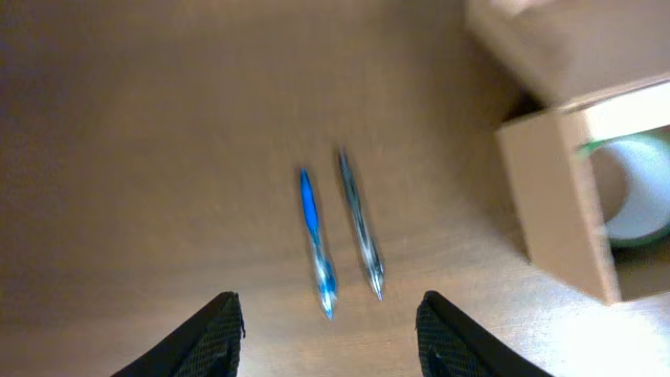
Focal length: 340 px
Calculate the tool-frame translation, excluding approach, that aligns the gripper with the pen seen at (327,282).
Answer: It's 0.4 in to the left and 6.1 in down in the gripper's frame.
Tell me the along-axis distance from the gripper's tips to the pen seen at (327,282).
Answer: 7.4 in ahead.
